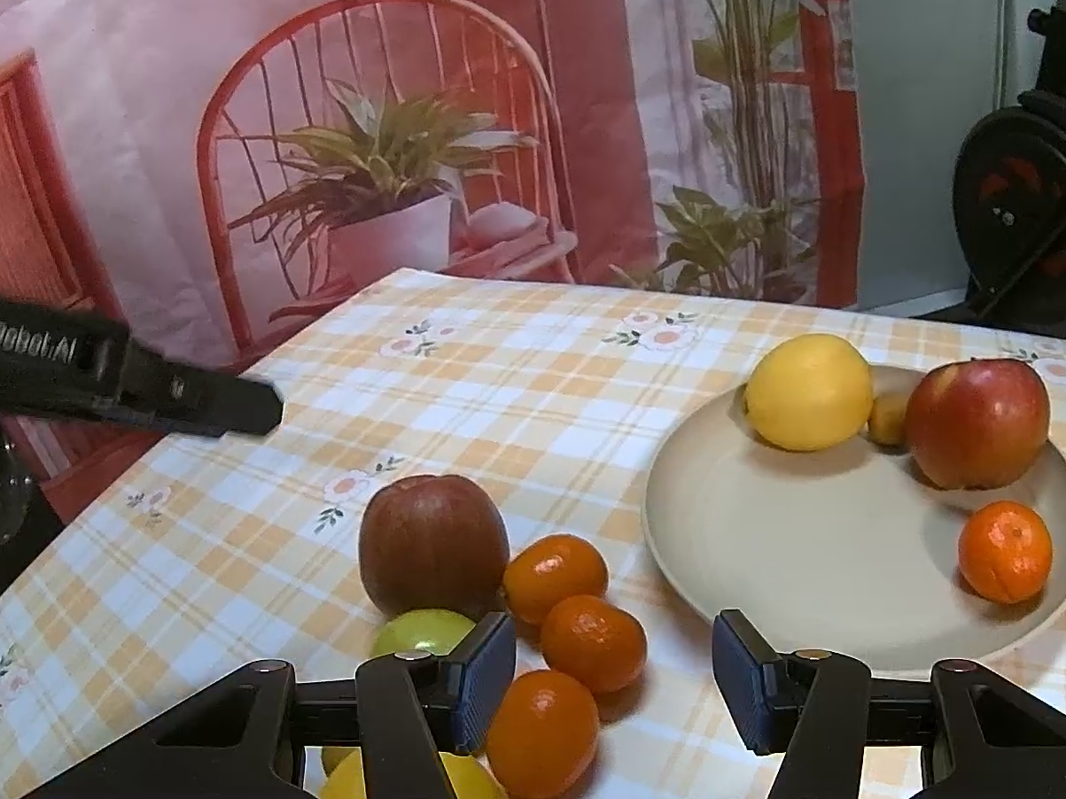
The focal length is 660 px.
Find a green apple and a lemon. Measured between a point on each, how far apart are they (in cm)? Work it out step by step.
Green apple: pixel (424, 635), depth ≈ 21.3 cm
Lemon: pixel (809, 391), depth ≈ 29.1 cm
Gap across the image ≈ 17.9 cm
Depth gap = 29.1 - 21.3 = 7.8 cm
Total distance = √(gap across the image² + depth gap²) = √(17.9² + 7.8²) = 19.5 cm
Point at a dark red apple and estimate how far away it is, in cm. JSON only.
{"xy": [432, 546], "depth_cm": 23.8}
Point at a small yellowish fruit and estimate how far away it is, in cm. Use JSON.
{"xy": [889, 418], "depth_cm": 30.2}
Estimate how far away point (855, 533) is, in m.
0.27
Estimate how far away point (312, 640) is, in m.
0.27
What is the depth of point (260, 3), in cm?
46.5
